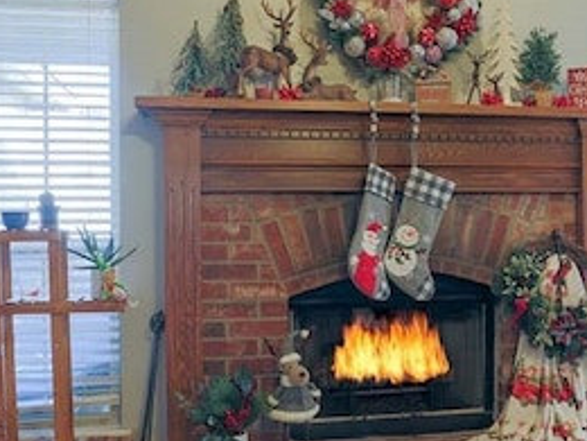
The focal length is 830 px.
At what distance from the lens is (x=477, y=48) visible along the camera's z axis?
11.6 ft

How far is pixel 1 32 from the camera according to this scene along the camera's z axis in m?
3.44

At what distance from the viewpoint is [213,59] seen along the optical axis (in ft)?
11.1

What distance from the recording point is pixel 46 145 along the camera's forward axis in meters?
3.44

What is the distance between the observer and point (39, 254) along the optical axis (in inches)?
136

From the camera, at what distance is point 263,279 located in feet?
10.8

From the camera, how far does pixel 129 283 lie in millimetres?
3441

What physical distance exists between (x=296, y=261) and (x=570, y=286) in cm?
110

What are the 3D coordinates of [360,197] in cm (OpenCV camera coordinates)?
(28, -9, 334)

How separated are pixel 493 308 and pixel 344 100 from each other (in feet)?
3.52

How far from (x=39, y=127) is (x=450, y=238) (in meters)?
1.70

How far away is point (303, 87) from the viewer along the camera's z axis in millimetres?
3363

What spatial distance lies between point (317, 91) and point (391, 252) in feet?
2.31

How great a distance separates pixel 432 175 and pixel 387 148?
21 centimetres

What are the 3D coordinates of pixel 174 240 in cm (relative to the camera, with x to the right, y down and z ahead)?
(-44, 8, 324)

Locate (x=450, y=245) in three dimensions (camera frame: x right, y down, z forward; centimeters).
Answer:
(65, 10, 336)

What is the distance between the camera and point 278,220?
330cm

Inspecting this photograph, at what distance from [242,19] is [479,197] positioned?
4.01 feet
